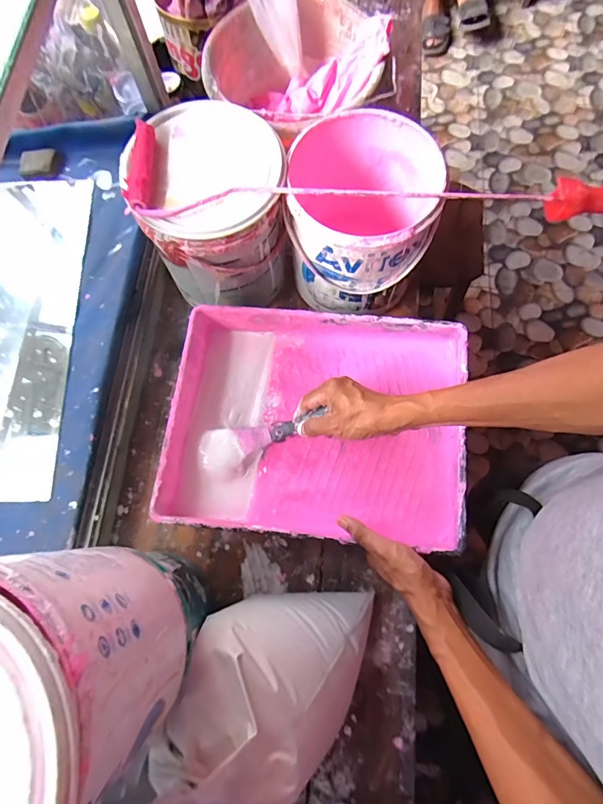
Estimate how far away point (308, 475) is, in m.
0.50
